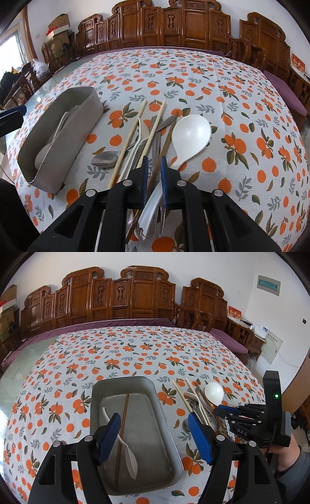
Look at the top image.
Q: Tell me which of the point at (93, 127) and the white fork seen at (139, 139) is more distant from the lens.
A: The point at (93, 127).
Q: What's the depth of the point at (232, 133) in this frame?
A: 16.9 centimetres.
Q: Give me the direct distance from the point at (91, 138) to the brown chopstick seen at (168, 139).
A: 13.0 centimetres.
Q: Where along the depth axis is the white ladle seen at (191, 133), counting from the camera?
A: 15.8 centimetres.
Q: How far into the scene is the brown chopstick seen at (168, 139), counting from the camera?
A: 17.2 centimetres.
